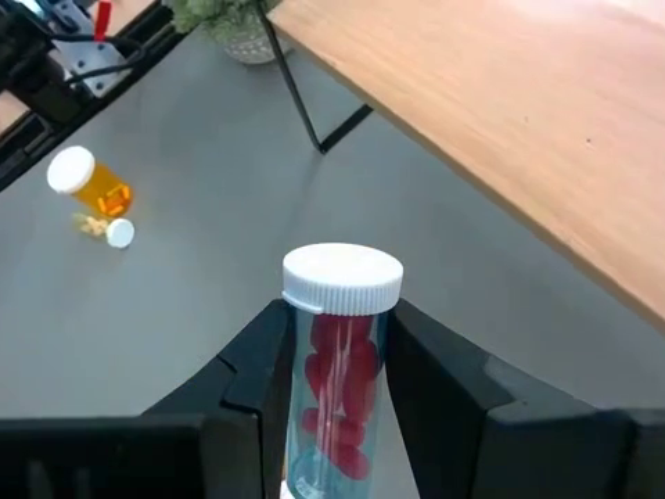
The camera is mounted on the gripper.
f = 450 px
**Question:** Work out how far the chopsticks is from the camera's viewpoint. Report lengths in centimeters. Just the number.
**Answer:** not visible

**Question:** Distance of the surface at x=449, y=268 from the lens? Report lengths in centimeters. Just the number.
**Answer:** 34.2

